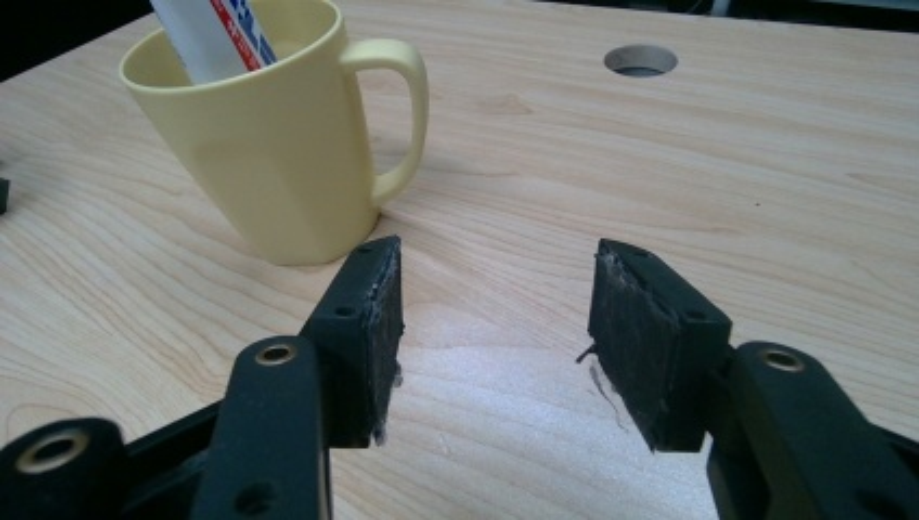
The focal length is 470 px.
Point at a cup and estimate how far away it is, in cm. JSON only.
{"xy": [263, 131], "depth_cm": 17.1}
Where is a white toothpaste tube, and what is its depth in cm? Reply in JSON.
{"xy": [211, 27], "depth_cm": 15.2}
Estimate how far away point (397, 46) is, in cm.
18.4
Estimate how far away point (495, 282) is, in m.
0.214
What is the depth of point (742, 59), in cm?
31.8
